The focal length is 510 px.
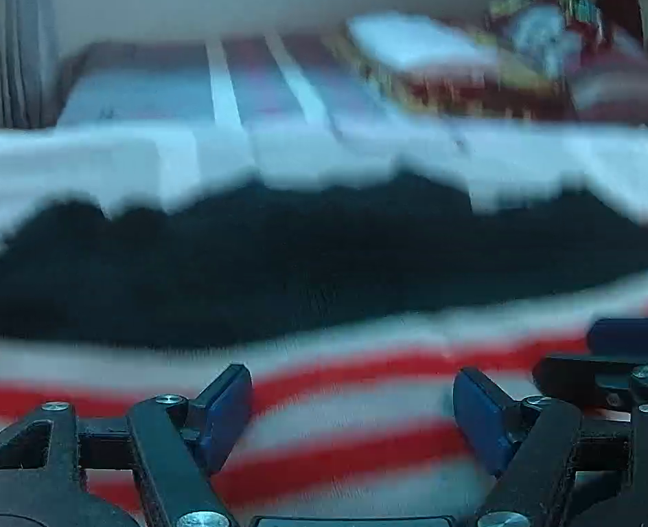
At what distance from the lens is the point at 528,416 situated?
0.097m

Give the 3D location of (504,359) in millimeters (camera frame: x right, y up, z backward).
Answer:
(71, -39, -192)

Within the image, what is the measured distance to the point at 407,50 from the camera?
1.210 meters

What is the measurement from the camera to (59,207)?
230 mm

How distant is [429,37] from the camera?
130.5cm

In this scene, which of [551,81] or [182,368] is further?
[551,81]

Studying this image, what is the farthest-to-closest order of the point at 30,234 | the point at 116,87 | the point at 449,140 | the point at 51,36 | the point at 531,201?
the point at 51,36, the point at 116,87, the point at 449,140, the point at 531,201, the point at 30,234

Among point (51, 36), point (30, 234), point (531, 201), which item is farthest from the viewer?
point (51, 36)

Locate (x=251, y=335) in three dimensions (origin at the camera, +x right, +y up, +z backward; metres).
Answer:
(-0.027, -0.027, -0.187)

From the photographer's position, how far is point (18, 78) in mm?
1294

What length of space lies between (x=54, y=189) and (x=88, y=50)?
1.453 m

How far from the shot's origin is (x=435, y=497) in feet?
0.479

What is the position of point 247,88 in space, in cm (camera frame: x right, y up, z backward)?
(-19.5, 43.4, -122.0)

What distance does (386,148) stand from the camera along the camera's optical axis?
1.087 feet

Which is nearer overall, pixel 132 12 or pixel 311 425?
pixel 311 425

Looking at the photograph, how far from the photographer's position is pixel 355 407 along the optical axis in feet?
0.549

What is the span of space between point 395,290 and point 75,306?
0.133m

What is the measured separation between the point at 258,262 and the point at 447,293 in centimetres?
8.3

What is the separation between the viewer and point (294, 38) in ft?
5.405

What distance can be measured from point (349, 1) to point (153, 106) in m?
0.976

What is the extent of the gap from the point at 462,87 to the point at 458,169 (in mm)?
969

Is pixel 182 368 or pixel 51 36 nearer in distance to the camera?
pixel 182 368

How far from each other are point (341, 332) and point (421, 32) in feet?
4.443
